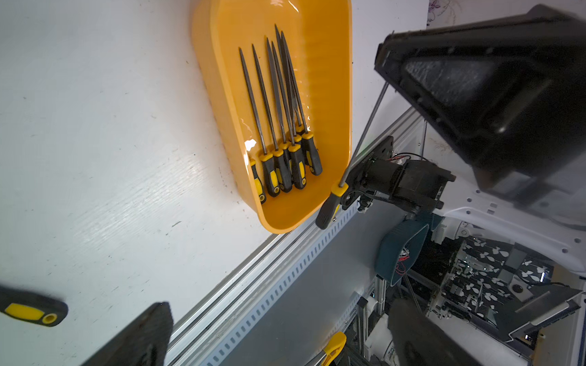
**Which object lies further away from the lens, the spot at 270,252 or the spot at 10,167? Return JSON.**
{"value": "spot at 270,252"}

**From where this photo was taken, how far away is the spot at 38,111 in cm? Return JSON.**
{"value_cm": 14.9}

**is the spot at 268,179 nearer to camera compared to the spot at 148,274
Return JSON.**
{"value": false}

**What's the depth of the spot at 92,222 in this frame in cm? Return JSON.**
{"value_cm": 19.0}

